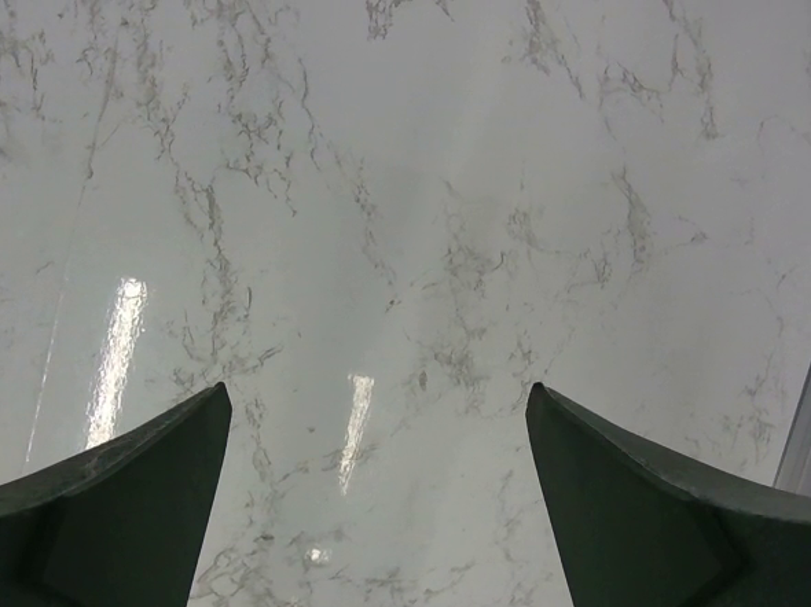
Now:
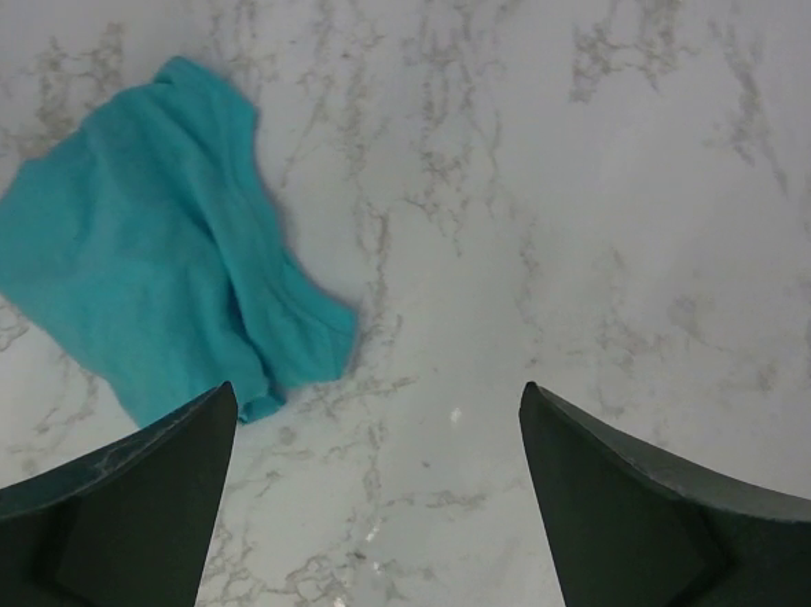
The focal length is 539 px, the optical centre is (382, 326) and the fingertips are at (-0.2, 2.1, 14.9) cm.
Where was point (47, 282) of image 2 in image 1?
out of view
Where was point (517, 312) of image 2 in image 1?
[365, 258]
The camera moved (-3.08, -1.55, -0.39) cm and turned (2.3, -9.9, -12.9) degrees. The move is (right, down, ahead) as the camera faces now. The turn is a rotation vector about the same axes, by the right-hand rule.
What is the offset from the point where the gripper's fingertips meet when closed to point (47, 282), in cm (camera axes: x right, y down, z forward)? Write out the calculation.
In image 1: out of view, so can't triangulate
Depth: about 31.6 cm
Right of the camera: about -19.9 cm
Down from the camera: about -2.6 cm
From the fingertips = (right, down, depth) - fingertips = (-19.9, -2.6, 31.6) - (-0.2, 2.1, 14.9) = (-19.7, -4.7, 16.7) cm
If I closed now, would that point be between the fingertips? no
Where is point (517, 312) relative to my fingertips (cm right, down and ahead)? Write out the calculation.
In image 1: (365, 258)
Lens distortion: small
Corrected for the turn = (365, 258) rotated by (-2.3, 9.9, 12.9) degrees = (471, 288)
Shift in x = 471 - 517 = -46 px
Pixels from centre = 471 - 382 = 89 px
Depth = (focal length * move right - pixels from centre * move ahead) / shift = (539 * (-3.08) - 89 * (-0.39)) / (-46) = (-1660.12 - (-34.71)) / (-46) = -1625.41 / (-46) = 35.3 cm
Right of the camera = (x - centre x) * depth / focal length = (517 - 382) * 35.3 / 539 = 8.8 cm
Down from the camera = (y - centre y) * depth / focal length = (312 - 326) * 35.3 / 539 = -0.9 cm
From the fingertips = (right, down, depth) - fingertips = (8.8, -0.9, 35.3) - (-0.2, 2.1, 14.9) = (9.0, -3.0, 20.4) cm
If I closed now, would that point be between the fingertips? no
